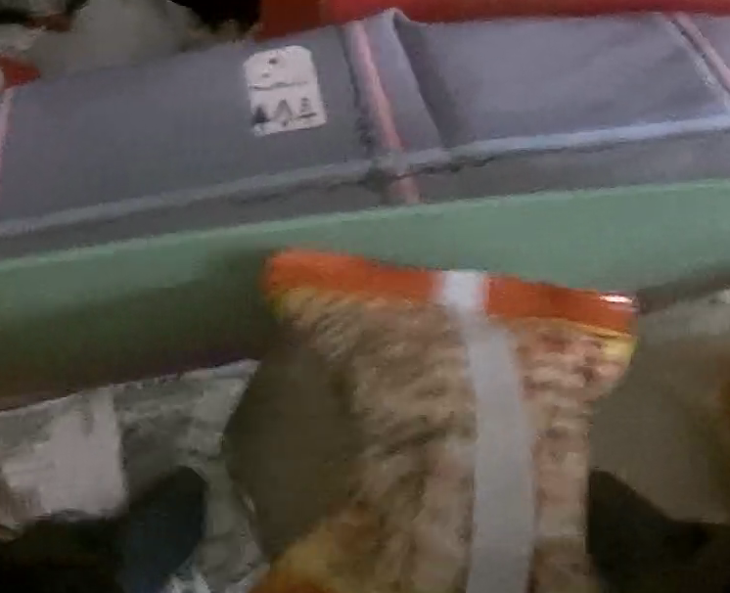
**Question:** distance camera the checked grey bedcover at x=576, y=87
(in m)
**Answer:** 0.284 metres.

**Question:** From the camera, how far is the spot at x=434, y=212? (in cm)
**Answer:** 16.5 centimetres.

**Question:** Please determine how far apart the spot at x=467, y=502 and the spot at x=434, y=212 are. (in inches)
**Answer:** 2.8 inches.

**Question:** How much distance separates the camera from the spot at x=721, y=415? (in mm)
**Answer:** 183 millimetres.

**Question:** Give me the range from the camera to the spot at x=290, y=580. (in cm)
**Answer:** 11.7 centimetres.

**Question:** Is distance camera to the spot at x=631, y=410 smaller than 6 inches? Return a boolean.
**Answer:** False

